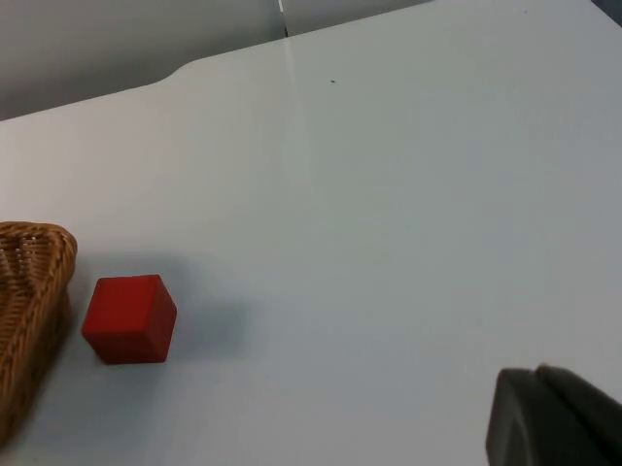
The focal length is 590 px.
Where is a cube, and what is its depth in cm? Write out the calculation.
Pixel: (128, 318)
Edges: (83, 321), (176, 317)
Size in the image = sqrt((176 - 83)^2 + (321 - 317)^2) = 93 px
Actual size ≈ 7.2 cm
Distance = focal length * actual size / size in the image = 590 * 7.2 / 93 = 45.7 cm
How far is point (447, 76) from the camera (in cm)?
65.2
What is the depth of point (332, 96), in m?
0.66
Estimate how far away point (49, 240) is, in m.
0.44
